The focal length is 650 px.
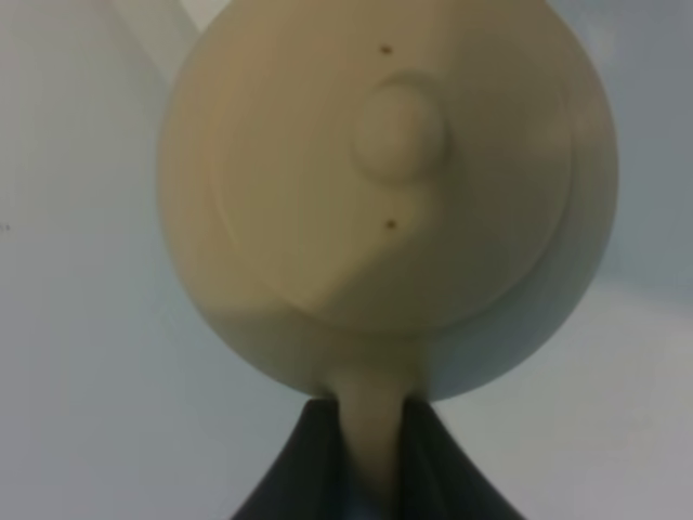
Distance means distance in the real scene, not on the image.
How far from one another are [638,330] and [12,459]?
0.983 feet

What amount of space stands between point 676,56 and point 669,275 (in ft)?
0.205

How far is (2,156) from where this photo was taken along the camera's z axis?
0.293 meters

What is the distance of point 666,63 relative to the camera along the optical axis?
0.503ft

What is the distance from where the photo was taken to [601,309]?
0.673 ft

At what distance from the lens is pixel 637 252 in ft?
0.615

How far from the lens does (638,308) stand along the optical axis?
0.197m

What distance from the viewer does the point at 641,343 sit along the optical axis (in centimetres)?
20.3

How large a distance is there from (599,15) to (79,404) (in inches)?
11.17

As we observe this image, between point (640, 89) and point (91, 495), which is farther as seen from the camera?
point (91, 495)

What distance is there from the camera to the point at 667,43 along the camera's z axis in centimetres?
15.1

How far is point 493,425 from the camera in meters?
0.281

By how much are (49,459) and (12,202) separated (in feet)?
0.425

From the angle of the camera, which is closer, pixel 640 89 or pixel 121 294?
pixel 640 89

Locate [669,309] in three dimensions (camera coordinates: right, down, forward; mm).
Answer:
(91, 13, 191)

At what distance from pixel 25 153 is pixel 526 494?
10.68 inches

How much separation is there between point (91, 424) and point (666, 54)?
0.293 metres

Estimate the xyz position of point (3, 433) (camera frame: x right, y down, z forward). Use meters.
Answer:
(-0.173, 0.085, 0.330)

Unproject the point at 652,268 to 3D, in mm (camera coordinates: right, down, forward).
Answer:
(85, 1, 187)

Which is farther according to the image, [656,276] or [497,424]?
[497,424]

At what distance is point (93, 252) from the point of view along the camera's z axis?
306 mm
